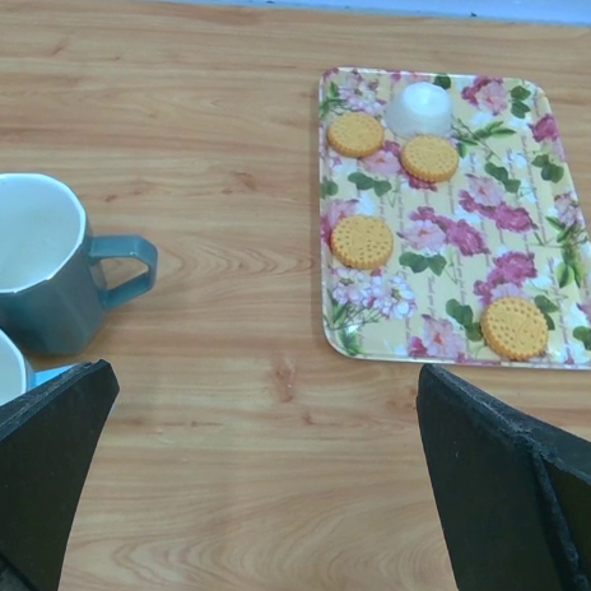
If the camera wanted to lean toward the floral tray @ (488, 226), which way would it lean, left or right?
right

If each were laid down on its own shelf, which would need the shorter shelf, the floral tray @ (488, 226) or the white cake?
the white cake

To fill a windowsill from end to end, which would you need a greater number of, the floral tray @ (488, 226) or the white cake?
the white cake

In a horizontally flipped print of this photo, which half, left or right, should you tell a friend to check for the floral tray @ (488, 226)?
left

